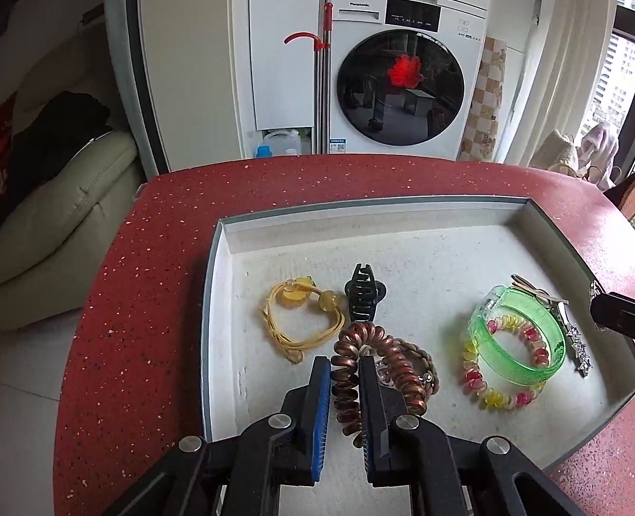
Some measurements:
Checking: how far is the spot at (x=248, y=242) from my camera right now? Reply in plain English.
The spot at (x=248, y=242) appears at a camera distance of 22.2 centimetres.

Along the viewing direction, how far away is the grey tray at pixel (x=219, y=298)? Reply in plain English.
In this image, the depth of the grey tray at pixel (x=219, y=298) is roughly 17.9 centimetres.

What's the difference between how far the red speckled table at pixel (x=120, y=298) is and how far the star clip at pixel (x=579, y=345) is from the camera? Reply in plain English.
The depth of the red speckled table at pixel (x=120, y=298) exceeds that of the star clip at pixel (x=579, y=345) by 6.3 centimetres.

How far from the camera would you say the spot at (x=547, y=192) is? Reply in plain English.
Along the camera's viewing axis, the spot at (x=547, y=192) is 31.4 centimetres out.

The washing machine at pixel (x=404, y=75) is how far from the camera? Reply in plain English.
The camera sees the washing machine at pixel (x=404, y=75) at a depth of 89.6 centimetres.

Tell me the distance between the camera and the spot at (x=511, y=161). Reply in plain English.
The estimated depth of the spot at (x=511, y=161) from the camera is 100.4 centimetres.

